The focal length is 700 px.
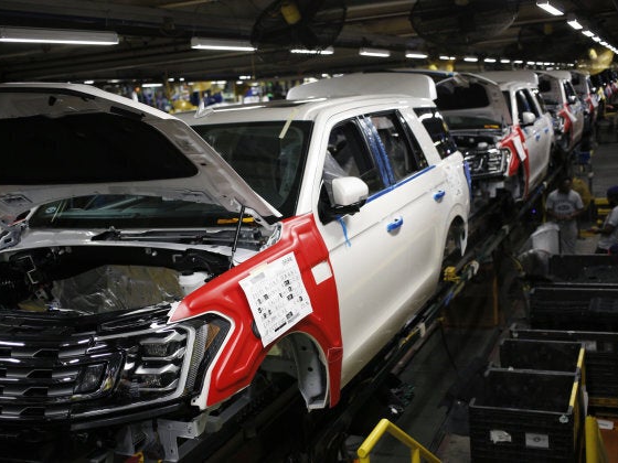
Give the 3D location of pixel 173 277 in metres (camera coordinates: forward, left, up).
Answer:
(3.74, 0.72, -0.24)

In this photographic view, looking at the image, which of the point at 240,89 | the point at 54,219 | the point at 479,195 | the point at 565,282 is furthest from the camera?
the point at 240,89

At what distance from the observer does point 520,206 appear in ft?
30.5

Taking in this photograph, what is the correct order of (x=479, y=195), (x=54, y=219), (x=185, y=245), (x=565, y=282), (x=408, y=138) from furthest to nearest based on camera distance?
(x=479, y=195)
(x=565, y=282)
(x=408, y=138)
(x=54, y=219)
(x=185, y=245)

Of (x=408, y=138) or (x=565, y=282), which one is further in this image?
(x=565, y=282)

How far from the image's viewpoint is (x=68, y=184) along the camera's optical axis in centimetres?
364

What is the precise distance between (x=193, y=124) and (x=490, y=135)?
5.28 metres

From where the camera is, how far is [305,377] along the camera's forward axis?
3.52 m

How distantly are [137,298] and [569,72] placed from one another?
1613cm

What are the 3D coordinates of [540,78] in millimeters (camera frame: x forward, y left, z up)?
(14561, -4765, 3150)

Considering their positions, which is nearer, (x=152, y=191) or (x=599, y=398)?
(x=152, y=191)

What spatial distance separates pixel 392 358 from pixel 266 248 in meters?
1.65

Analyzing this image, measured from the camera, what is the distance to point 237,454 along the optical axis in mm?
3836

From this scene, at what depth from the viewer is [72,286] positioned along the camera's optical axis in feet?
12.8

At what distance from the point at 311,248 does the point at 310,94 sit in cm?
453

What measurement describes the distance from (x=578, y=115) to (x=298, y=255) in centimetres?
1361

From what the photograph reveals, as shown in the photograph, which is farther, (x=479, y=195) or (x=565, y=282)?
(x=479, y=195)

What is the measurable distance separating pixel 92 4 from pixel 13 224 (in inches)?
236

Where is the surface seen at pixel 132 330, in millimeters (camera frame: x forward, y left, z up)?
(2631, 659, -370)

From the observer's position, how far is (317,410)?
158 inches

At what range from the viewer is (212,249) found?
318 cm

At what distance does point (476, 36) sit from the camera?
7685 millimetres

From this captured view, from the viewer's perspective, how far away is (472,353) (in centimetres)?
711
